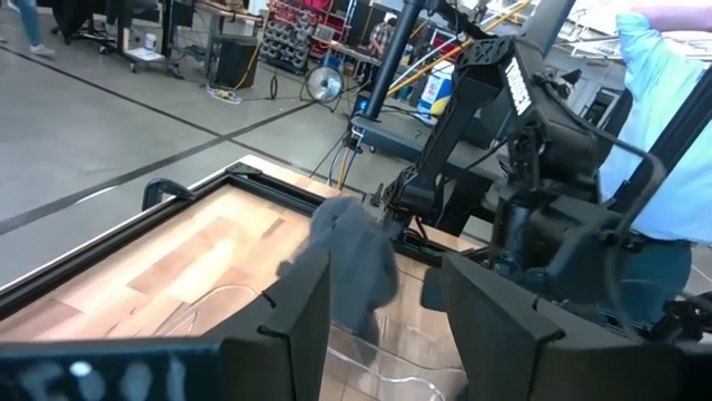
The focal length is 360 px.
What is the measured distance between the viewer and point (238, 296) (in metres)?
0.50

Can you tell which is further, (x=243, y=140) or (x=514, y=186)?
(x=243, y=140)

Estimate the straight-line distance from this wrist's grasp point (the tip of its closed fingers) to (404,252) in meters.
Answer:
0.65

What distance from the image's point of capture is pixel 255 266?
1.861 feet

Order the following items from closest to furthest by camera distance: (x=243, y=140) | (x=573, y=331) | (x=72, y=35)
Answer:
(x=573, y=331) < (x=243, y=140) < (x=72, y=35)

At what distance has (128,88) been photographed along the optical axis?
11.466 feet

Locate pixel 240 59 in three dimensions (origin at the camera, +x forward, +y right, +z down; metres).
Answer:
(4.311, -1.423, -1.735)

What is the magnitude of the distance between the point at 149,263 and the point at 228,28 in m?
4.79

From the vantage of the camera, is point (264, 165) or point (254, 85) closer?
point (264, 165)

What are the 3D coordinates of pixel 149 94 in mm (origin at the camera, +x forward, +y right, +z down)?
(3529, -2070, -1085)

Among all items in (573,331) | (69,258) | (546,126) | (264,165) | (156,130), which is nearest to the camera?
(573,331)

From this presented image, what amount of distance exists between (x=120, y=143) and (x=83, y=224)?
1.02 m

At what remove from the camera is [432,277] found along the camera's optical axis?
0.41m

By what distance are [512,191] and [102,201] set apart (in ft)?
7.38

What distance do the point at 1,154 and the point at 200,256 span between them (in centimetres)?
236.4

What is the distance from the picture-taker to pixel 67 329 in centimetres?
38.3

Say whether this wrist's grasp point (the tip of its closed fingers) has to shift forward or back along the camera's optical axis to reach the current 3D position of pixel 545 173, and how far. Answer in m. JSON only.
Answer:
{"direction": "forward", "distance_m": 0.228}

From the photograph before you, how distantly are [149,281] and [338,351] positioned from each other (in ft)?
0.87

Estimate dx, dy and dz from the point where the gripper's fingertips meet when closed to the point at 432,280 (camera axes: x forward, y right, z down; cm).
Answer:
(30.0, 7.3, 6.7)

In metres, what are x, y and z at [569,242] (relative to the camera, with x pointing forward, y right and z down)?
(0.284, 0.167, 0.030)

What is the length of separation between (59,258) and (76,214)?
68.15 inches

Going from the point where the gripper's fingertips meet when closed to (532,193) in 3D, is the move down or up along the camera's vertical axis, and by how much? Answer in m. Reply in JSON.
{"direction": "up", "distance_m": 0.029}

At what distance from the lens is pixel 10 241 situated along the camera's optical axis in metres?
1.55

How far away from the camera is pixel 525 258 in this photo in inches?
13.24

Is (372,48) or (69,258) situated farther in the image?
(372,48)

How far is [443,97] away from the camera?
1290 mm

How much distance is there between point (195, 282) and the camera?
499 mm
